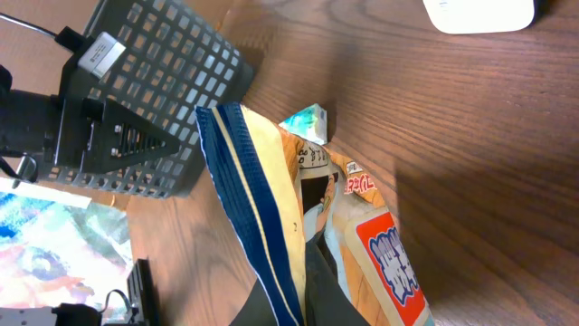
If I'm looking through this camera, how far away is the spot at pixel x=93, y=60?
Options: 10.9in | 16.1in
10.9in
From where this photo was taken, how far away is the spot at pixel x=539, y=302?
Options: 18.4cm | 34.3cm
18.4cm
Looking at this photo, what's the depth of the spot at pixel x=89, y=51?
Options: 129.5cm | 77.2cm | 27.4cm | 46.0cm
27.4cm
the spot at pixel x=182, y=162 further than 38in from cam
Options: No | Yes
No
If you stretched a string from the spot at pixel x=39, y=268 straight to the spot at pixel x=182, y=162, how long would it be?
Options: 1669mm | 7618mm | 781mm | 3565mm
781mm
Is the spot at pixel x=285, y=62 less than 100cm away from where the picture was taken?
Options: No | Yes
Yes
